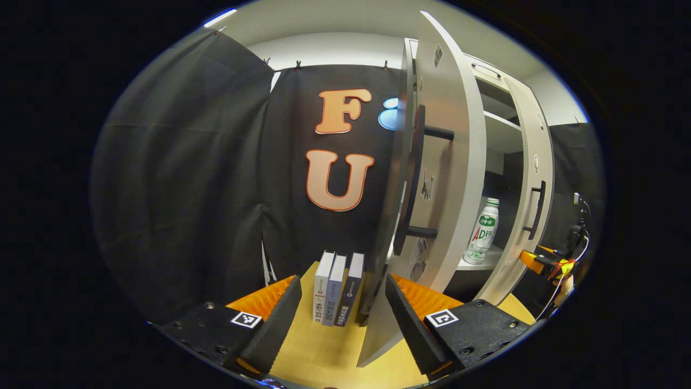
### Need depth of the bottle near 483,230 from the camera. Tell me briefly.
The bottle near 483,230 sits about 31.9 cm away.

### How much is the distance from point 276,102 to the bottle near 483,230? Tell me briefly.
Estimated: 113.3 cm.

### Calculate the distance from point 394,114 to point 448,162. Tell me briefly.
Roughly 74.8 cm in a straight line.

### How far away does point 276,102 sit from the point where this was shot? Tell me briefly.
The camera is 80.4 cm from point 276,102.

